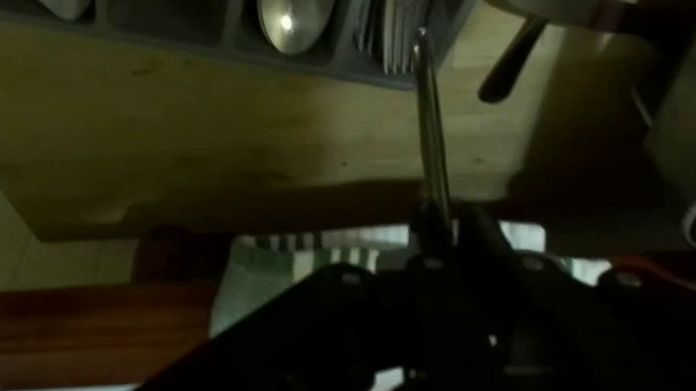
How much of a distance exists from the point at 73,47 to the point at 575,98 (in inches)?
13.61

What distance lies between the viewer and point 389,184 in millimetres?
489

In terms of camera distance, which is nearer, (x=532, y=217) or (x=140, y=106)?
(x=140, y=106)

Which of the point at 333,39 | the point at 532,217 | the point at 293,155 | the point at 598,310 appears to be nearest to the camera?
the point at 598,310

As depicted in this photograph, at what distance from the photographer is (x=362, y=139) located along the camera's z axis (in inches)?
17.50

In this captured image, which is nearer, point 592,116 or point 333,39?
point 333,39

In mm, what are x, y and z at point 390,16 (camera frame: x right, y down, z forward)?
(24, -101, 322)

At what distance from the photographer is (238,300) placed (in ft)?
1.112

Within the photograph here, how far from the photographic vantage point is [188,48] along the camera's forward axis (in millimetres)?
314

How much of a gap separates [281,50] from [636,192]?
1.184 ft

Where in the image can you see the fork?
(432, 127)

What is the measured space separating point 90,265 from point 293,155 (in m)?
0.239

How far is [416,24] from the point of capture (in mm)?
327

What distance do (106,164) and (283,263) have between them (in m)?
0.197

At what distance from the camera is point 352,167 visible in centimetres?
46.9

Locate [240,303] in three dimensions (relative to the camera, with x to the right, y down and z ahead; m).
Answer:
(-0.063, 0.063, 0.338)

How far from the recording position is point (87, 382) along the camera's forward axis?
377 millimetres

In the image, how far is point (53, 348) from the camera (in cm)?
36.5
